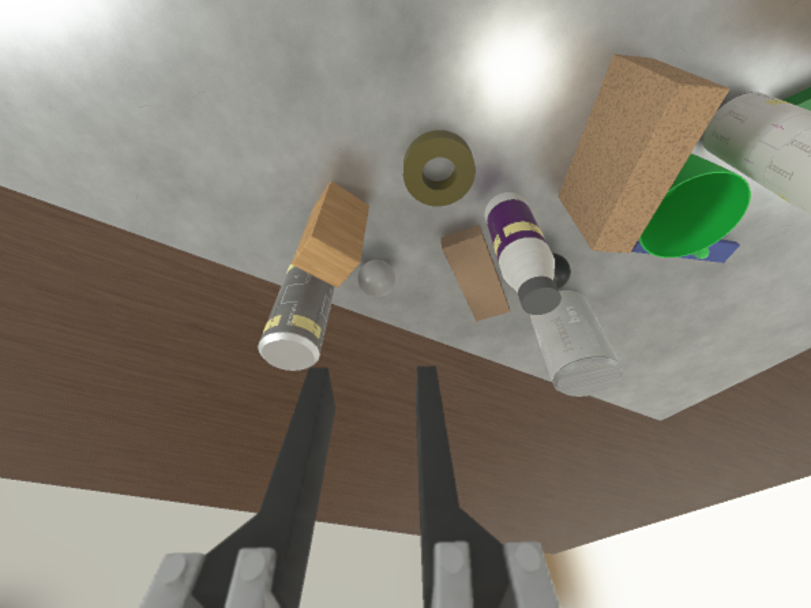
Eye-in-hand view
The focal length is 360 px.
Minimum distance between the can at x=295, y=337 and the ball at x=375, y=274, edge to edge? 2.3 cm
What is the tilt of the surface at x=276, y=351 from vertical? 90°
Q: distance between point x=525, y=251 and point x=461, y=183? 9.2 cm
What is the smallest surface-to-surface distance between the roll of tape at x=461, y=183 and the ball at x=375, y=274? 8.6 cm
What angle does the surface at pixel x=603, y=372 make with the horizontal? 0°
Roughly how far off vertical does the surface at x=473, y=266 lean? 90°
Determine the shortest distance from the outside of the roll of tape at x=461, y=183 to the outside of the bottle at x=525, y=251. 3.4 cm
